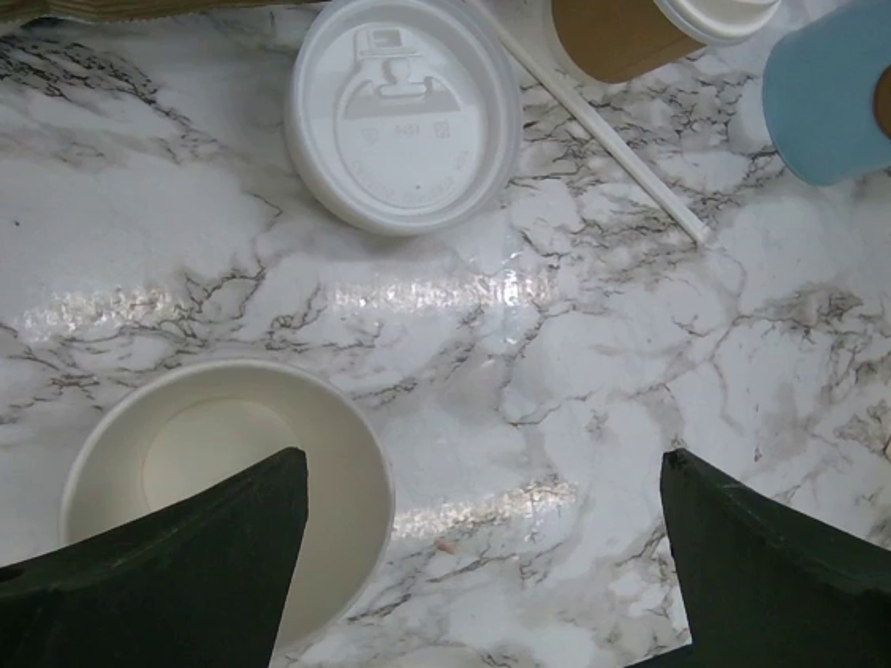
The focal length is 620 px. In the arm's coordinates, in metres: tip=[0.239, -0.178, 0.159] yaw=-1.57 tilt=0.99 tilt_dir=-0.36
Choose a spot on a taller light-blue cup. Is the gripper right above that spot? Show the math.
Taller light-blue cup: at (888, 83)
Spot straight below the gripper: (342, 437)
Gap right in the picture ≈ 0.275 m
Gap up in the picture ≈ 0.190 m
Picture right, in the arm's axes = (cos(yaw), sin(yaw)) = (cos(-1.57), sin(-1.57)) = (0.001, -1.000)
Picture up, in the arm's axes = (-sin(yaw), cos(yaw)) = (1.000, 0.001)
Move = gap right * picture right + gap up * picture up = 0.275 * (0.001, -1.000) + 0.190 * (1.000, 0.001) = (0.190, -0.275) m
New position = tip + move = (0.239, -0.178) + (0.190, -0.275) = (0.429, -0.453) m
Length of the move = sqrt(0.190^2 + (-0.275)^2) = 0.334 m
Lined up (within 0.02 m)? 0.334 >= 0.02, so no
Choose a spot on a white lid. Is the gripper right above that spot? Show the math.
White lid: at (402, 114)
Spot straight below the gripper: (342, 437)
Gap right in the picture ≈ 0.014 m
Gap up in the picture ≈ 0.132 m
Picture right, in the arm's axes = (cos(yaw), sin(yaw)) = (cos(-1.57), sin(-1.57)) = (0.001, -1.000)
Picture up, in the arm's axes = (-sin(yaw), cos(yaw)) = (1.000, 0.001)
Move = gap right * picture right + gap up * picture up = 0.014 * (0.001, -1.000) + 0.132 * (1.000, 0.001) = (0.132, -0.014) m
New position = tip + move = (0.239, -0.178) + (0.132, -0.014) = (0.371, -0.192) m
Length of the move = sqrt(0.132^2 + (-0.014)^2) = 0.133 m
Lined up (within 0.02 m)? 0.133 >= 0.02, so no
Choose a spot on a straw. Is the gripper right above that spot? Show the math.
Straw: at (564, 94)
Spot straight below the gripper: (342, 437)
Gap right in the picture ≈ 0.114 m
Gap up in the picture ≈ 0.180 m
Picture right, in the arm's axes = (cos(yaw), sin(yaw)) = (cos(-1.57), sin(-1.57)) = (0.001, -1.000)
Picture up, in the arm's axes = (-sin(yaw), cos(yaw)) = (1.000, 0.001)
Move = gap right * picture right + gap up * picture up = 0.114 * (0.001, -1.000) + 0.180 * (1.000, 0.001) = (0.180, -0.114) m
New position = tip + move = (0.239, -0.178) + (0.180, -0.114) = (0.419, -0.292) m
Length of the move = sqrt(0.180^2 + (-0.114)^2) = 0.213 m
Lined up (within 0.02 m)? 0.213 >= 0.02, so no
